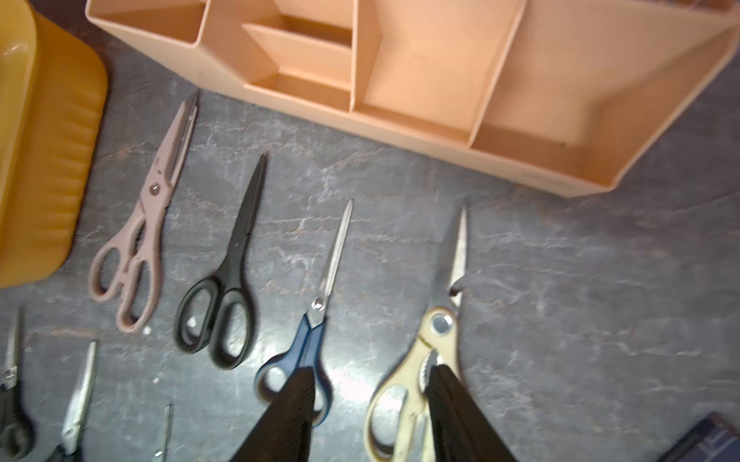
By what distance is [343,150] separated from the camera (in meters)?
0.238

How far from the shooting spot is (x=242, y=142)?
0.253m

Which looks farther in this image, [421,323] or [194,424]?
[194,424]

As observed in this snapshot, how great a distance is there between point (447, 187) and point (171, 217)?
0.823 feet

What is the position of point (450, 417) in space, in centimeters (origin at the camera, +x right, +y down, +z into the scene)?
(2.1, 4.5, 7.5)

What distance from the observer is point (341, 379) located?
0.238 metres

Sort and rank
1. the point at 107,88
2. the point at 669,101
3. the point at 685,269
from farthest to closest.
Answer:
1. the point at 107,88
2. the point at 685,269
3. the point at 669,101

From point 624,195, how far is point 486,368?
0.501 feet

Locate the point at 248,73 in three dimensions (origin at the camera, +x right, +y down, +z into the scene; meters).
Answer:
(-0.086, -0.103, 0.197)

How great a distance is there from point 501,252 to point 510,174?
55mm

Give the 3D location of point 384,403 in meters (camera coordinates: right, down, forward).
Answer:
(0.012, 0.128, 0.232)

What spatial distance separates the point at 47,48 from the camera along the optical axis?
8.51 inches

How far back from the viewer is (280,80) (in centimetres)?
22.8

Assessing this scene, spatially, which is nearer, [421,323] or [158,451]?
[421,323]

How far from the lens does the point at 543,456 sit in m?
0.213

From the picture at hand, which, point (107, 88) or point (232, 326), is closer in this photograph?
point (232, 326)

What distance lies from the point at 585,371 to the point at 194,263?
326 millimetres

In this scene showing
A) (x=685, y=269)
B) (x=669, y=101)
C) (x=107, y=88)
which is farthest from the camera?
(x=107, y=88)

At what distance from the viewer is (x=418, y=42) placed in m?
0.181

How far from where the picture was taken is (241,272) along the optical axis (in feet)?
0.816

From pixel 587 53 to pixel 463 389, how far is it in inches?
6.88

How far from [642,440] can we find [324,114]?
1.007ft

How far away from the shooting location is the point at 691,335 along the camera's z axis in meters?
0.197
